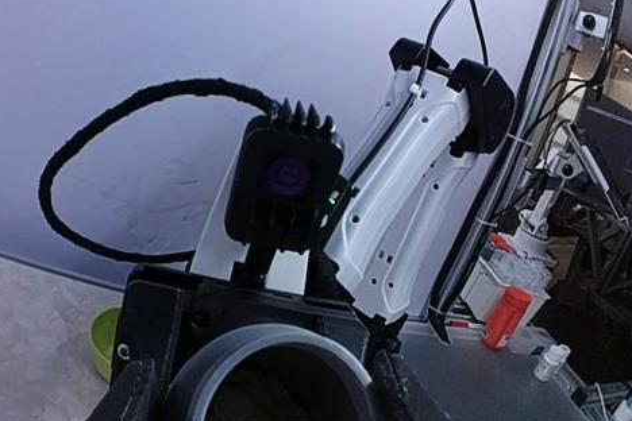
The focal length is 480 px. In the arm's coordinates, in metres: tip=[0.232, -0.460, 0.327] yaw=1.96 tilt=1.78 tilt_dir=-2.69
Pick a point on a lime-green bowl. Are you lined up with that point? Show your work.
Lime-green bowl: at (101, 332)
Going straight down, the gripper lands at: (264, 380)
Gap right in the image ≈ -0.092 m
Gap up in the image ≈ 0.329 m
Image right, in the arm's axes = (cos(yaw), sin(yaw)) = (cos(1.96), sin(1.96)) = (-0.379, 0.925)
Image up, in the arm's axes = (-sin(yaw), cos(yaw)) = (-0.925, -0.379)
Move = gap right × image right + gap up × image up = -0.092 × (-0.379, 0.925) + 0.329 × (-0.925, -0.379) = (-0.269, -0.210) m
New position = tip + move = (0.232, -0.460) + (-0.269, -0.210) = (-0.037, -0.670) m
Distance to move = √((-0.269)² + (-0.210)²) = 0.341 m
Lined up (within 0.02 m)? 0.341 ≥ 0.02, so no
